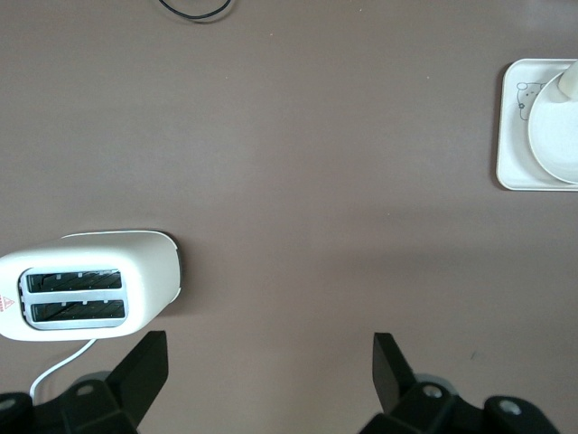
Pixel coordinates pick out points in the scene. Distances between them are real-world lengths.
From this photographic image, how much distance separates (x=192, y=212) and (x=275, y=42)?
1.066 ft

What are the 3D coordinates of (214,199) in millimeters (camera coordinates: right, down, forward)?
(-136, -38, 618)

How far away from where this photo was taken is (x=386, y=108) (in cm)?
60.5

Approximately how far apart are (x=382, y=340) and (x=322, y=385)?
577mm

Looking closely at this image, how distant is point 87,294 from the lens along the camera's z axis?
485 millimetres

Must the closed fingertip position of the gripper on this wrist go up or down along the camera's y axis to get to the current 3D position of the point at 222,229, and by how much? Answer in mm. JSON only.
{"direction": "up", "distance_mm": 47}

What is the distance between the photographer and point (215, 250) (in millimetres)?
627

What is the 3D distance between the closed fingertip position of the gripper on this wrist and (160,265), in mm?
418

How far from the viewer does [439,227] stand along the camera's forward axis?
627 mm

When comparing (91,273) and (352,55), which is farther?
(352,55)

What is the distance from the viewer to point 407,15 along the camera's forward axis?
58.9 centimetres

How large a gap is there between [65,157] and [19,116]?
0.336ft

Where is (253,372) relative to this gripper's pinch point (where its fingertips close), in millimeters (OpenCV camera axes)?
(-62, 220, 487)

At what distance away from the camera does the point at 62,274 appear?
19.91 inches

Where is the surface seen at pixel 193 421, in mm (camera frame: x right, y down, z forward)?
(-187, 382, 661)

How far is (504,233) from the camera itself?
2.063ft

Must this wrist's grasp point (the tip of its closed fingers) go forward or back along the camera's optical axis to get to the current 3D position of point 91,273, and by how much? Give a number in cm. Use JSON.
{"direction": "forward", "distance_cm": 34.2}

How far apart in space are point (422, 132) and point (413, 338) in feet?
1.23

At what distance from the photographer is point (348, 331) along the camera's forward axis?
645mm

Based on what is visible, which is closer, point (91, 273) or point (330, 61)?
point (91, 273)

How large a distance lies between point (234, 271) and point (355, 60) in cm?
42.5

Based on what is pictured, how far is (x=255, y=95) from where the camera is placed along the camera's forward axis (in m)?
0.60

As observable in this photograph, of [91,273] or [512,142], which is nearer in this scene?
[91,273]

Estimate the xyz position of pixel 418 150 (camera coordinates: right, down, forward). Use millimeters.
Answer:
(222, -123, 613)

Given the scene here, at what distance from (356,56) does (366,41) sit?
1.20 inches
